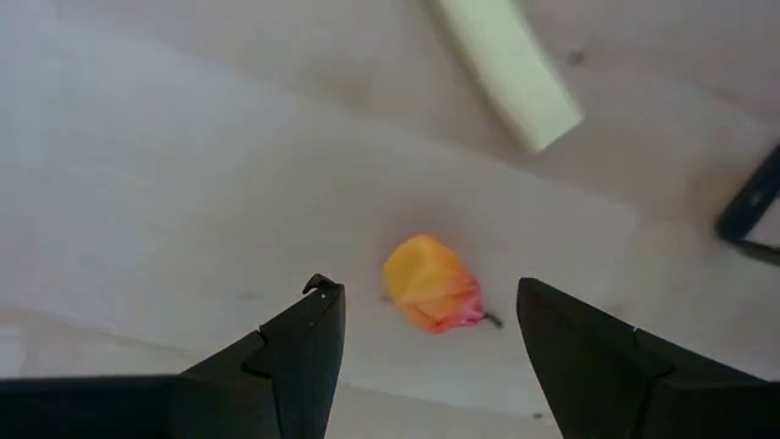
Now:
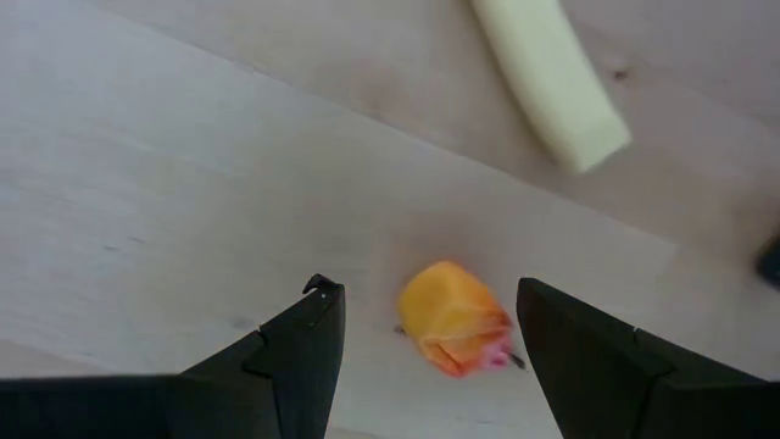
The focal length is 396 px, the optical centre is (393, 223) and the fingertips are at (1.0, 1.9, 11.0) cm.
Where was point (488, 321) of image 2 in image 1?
[459, 283]
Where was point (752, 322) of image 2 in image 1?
[714, 282]
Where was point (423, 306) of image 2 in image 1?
[400, 273]
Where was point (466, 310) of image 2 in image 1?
[435, 273]
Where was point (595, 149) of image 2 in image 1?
[549, 131]
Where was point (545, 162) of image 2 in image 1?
[507, 141]
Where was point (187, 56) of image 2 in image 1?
[186, 68]
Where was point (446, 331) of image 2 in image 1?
[418, 292]
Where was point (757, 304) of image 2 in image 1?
[718, 265]
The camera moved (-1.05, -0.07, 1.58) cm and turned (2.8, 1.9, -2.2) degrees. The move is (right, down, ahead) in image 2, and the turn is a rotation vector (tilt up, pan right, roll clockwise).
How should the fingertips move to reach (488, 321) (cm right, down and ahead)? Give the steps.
In image 1: (459, 283)
Lens distortion: small
Without the rotation = (459, 283) rotated by (-2.8, -1.9, 2.2) degrees = (443, 305)
Parallax in x = 443 - 488 = -45 px
Pixels from centre = 443 - 393 = 50 px
Depth = (focal length · move right - pixels from centre · move ahead) / parallax = (396 · (-1.05) - 50 · 1.58) / (-45) = (-415.8 - 79) / (-45) = -494.8 / (-45) = 11.0 cm
Right of the camera = (x - centre x) · depth / focal length = (488 - 393) · 11.0 / 396 = 2.6 cm
Down from the camera = (y - centre y) · depth / focal length = (321 - 223) · 11.0 / 396 = 2.7 cm
Offset = (right, down, depth) - fingertips = (2.6, 2.7, 11.0) - (1.0, 1.9, 11.0) = (1.6, 0.8, 0.0) cm
Between the fingers? yes
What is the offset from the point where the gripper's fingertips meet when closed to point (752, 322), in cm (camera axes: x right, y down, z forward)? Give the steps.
In image 1: (714, 282)
Lens distortion: small
Without the rotation = (714, 282) rotated by (-2.8, -1.9, 2.2) degrees = (693, 312)
Parallax in x = 693 - 752 = -59 px
Pixels from centre = 693 - 393 = 300 px
Depth = (focal length · move right - pixels from centre · move ahead) / parallax = (396 · (-1.05) - 300 · 1.58) / (-59) = (-415.8 - 474) / (-59) = -889.8 / (-59) = 15.1 cm
Right of the camera ≈ 13.9 cm
Down from the camera ≈ 3.8 cm
Offset = (right, down, depth) - fingertips = (13.9, 3.8, 15.1) - (1.0, 1.9, 11.0) = (12.9, 1.9, 4.1) cm
Between the fingers? no
